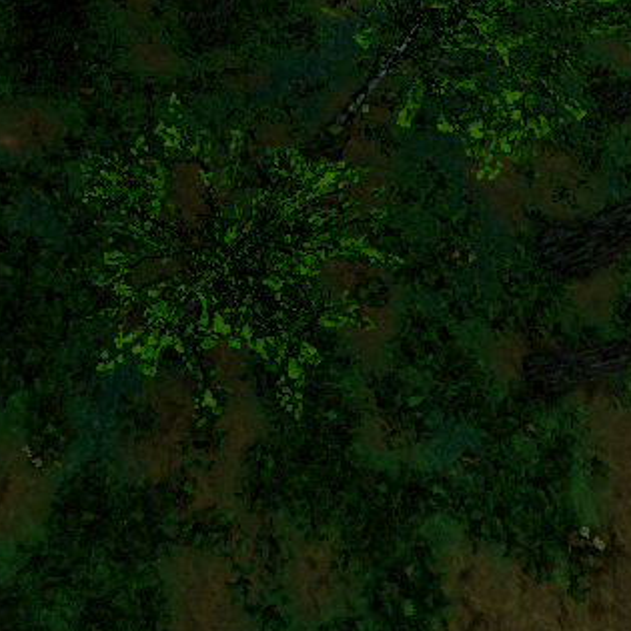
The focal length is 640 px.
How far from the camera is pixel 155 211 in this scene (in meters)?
8.93

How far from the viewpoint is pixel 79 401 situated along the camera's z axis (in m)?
10.7

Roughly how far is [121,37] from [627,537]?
15324 millimetres

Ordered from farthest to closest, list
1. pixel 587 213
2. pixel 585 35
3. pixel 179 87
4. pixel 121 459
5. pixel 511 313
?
pixel 585 35 → pixel 587 213 → pixel 511 313 → pixel 179 87 → pixel 121 459

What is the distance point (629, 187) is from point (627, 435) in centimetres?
645

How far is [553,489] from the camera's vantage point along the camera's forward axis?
14.5m

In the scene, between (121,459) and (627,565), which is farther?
(627,565)

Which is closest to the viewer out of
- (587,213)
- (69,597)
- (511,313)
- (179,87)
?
(69,597)

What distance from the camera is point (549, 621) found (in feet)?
45.3

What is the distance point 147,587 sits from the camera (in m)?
10.5

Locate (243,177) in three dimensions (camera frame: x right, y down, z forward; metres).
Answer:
(-1.64, -3.12, 13.96)

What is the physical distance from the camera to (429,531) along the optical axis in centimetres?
1322

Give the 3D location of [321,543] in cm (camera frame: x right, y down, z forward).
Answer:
(-5, 381, 1216)

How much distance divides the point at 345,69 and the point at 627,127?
818 centimetres

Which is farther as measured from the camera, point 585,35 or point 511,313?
point 585,35

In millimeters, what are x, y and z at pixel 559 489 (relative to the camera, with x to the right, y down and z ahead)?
(4633, 3258, 14796)

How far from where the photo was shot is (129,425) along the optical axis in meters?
11.1

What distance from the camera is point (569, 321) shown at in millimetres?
16306

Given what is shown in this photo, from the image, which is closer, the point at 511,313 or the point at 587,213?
the point at 511,313

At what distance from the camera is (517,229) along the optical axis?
1645 centimetres

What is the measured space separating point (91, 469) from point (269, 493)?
314 cm

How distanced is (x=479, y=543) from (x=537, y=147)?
10055 mm

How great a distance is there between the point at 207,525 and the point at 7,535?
10.5 feet
